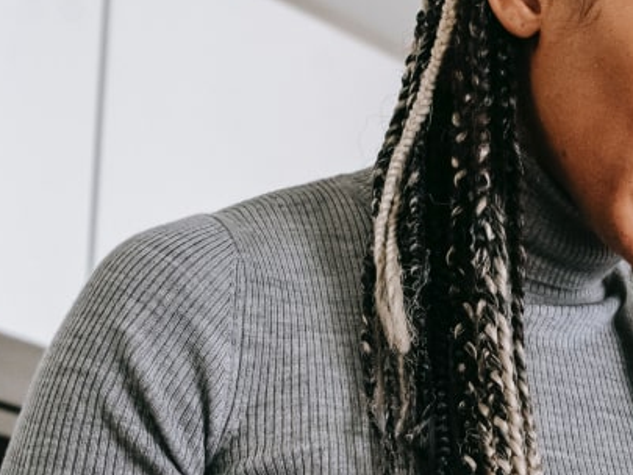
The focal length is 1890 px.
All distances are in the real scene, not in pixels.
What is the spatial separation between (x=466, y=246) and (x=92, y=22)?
1.72 meters

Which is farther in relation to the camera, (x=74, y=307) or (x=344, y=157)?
(x=344, y=157)

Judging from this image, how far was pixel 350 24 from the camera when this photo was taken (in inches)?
126

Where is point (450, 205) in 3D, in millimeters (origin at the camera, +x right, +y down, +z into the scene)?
(73, -18, 1034)

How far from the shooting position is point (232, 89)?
2.81 m

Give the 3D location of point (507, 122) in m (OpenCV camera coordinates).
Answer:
(0.10, -0.06, 1.03)

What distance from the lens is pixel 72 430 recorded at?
900 millimetres

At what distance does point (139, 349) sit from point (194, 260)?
0.07 meters

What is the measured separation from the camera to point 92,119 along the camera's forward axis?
264 cm

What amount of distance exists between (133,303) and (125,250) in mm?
38

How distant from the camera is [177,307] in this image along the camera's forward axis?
3.06 feet

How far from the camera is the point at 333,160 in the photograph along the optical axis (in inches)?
116

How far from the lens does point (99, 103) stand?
2653 millimetres

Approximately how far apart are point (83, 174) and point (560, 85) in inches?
65.6

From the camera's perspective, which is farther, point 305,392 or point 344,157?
point 344,157

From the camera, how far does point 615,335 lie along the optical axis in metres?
1.11

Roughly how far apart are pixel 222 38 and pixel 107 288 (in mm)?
1892

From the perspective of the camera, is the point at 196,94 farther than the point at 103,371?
Yes

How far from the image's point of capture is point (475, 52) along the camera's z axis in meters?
1.03

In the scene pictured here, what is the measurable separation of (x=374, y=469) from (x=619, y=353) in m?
0.22

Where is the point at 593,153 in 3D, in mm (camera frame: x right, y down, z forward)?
(144, -44, 983)
